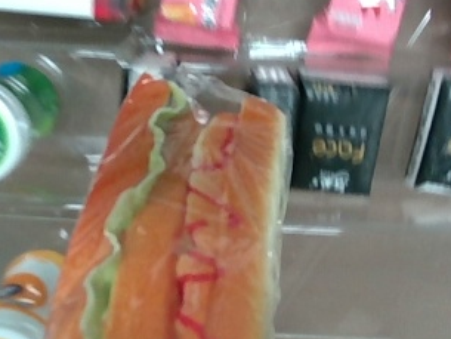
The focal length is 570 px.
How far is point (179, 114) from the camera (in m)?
0.16
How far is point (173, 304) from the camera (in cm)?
11.1
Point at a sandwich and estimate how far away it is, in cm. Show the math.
Pixel: (173, 264)
Edges: (61, 282), (276, 304)
Size in pixels = sqrt((276 - 61)^2 + (304 - 282)^2) = 216 px
True size: about 4.5 cm
Depth = focal length * true size / size in pixels = 570 * 4.5 / 216 = 11.9 cm
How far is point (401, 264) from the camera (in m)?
0.49
